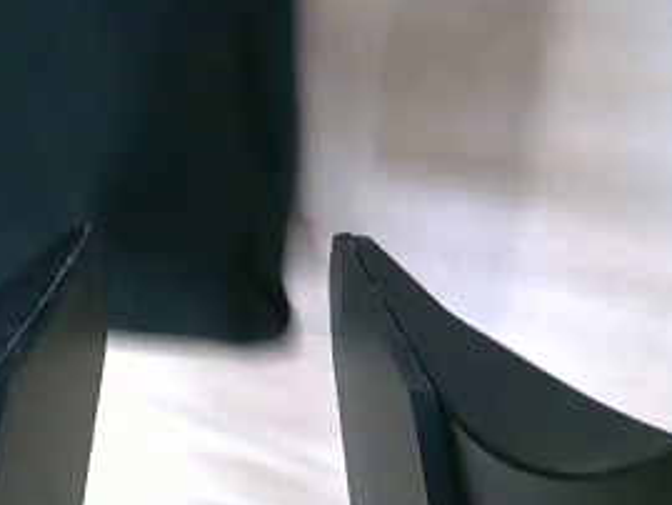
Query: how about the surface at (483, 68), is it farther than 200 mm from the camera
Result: no
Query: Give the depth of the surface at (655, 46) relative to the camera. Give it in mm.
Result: That's 143 mm.
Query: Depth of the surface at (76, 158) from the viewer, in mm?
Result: Maybe 162 mm.
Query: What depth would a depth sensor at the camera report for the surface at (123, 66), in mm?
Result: It's roughly 151 mm from the lens.
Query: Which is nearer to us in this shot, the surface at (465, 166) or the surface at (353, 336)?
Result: The surface at (353, 336) is the nearer one.
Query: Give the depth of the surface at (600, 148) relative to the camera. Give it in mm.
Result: Approximately 153 mm.
